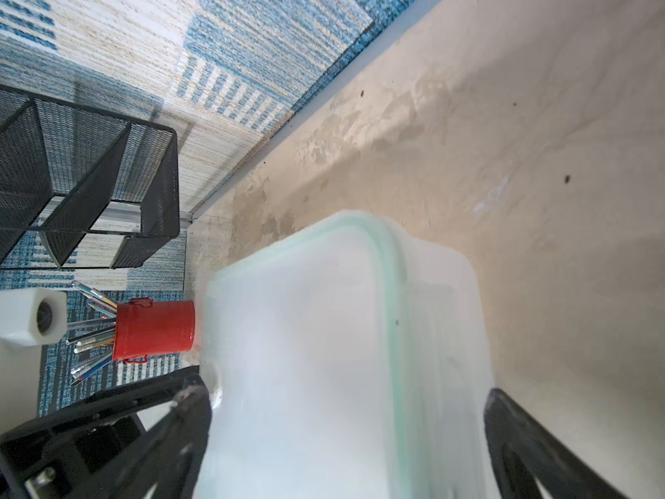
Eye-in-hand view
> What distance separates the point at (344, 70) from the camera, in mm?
264 mm
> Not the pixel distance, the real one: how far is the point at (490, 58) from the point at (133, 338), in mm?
589 mm
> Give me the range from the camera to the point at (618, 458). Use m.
0.093 m
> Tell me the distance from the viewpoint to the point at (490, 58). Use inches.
5.4 in
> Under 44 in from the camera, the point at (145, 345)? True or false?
true
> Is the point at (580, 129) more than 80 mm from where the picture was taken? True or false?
true
